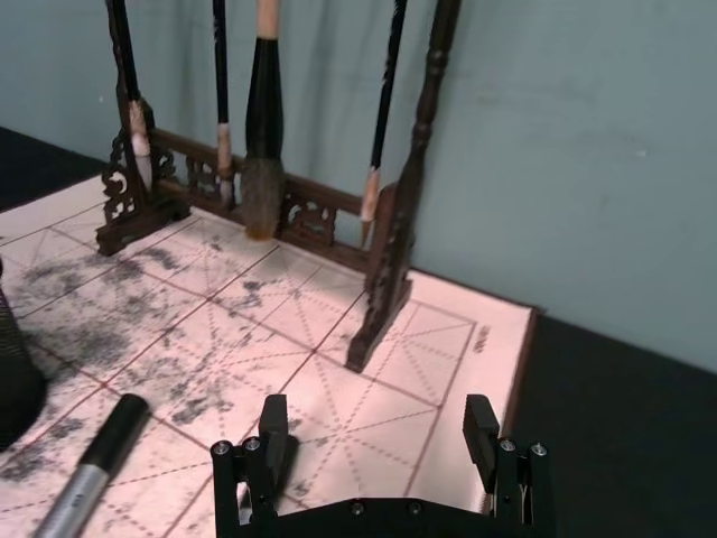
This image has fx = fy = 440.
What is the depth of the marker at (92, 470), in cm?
23.2
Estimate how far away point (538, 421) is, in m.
0.296
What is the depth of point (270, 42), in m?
0.262
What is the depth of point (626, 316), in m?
0.384
